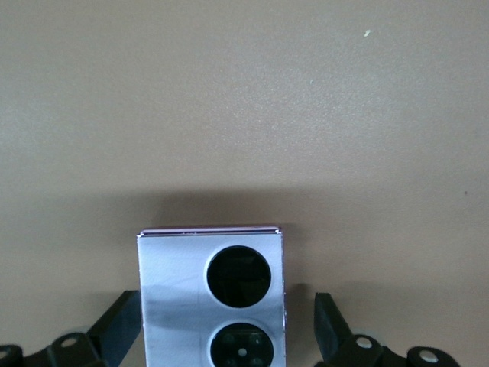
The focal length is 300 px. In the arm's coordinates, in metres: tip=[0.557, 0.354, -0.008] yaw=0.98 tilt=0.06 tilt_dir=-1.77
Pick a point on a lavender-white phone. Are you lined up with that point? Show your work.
Lavender-white phone: at (212, 297)
Spot straight below the gripper: (228, 298)
Error right in the picture ≈ -0.005 m
Error up in the picture ≈ 0.010 m
Picture right, in the arm's axes = (cos(yaw), sin(yaw)) = (cos(0.98), sin(0.98)) = (0.557, 0.830)
Picture up, in the arm's axes = (-sin(yaw), cos(yaw)) = (-0.830, 0.557)
Move = error right × picture right + error up × picture up = -0.005 × (0.557, 0.830) + 0.010 × (-0.830, 0.557) = (-0.011, 0.001) m
Goal = tip + move = (0.557, 0.354) + (-0.011, 0.001) = (0.546, 0.355) m
Length of the move = √((-0.011)² + 0.001²) = 0.011 m
Lined up (within 0.02 m)? 0.011 < 0.02, so yes
